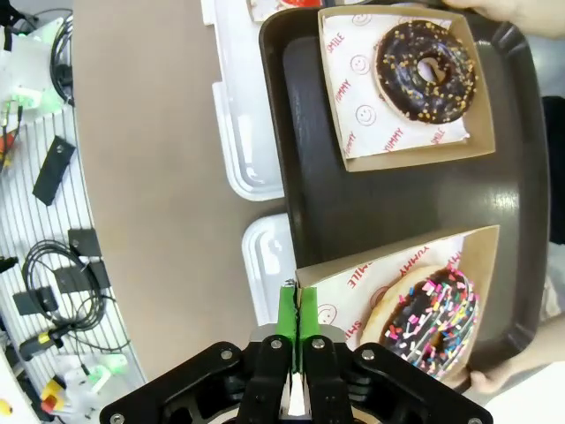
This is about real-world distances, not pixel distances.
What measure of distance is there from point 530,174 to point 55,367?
1077 millimetres

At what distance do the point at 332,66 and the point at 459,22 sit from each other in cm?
13.7

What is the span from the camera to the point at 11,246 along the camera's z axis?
23.63 inches

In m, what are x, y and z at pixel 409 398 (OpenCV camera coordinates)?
(0.036, 0.052, 0.077)

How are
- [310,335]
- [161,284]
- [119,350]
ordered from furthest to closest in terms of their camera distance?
[119,350] → [161,284] → [310,335]

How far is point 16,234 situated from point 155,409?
2.694 ft

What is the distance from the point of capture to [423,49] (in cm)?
22.1

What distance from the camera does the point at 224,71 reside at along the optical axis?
42.8cm

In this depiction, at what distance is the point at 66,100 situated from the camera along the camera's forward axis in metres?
0.543

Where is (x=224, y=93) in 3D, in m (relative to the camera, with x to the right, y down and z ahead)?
(-0.084, -0.179, 0.427)

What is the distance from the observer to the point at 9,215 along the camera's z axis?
58.6 cm

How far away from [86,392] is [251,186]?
2.031ft

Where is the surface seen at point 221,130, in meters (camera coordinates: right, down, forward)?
(-0.088, -0.125, 0.435)

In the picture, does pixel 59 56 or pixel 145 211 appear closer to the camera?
pixel 145 211

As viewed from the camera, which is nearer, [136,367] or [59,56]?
[59,56]

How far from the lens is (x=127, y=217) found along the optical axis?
0.471 metres

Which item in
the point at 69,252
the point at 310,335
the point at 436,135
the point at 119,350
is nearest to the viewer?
the point at 310,335

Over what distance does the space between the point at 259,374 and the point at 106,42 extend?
559 mm

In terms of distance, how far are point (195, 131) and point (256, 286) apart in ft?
0.827

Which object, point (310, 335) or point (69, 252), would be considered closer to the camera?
point (310, 335)

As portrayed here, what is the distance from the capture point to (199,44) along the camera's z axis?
436 mm

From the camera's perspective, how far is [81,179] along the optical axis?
593mm

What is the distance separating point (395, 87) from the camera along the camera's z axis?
23.1 cm
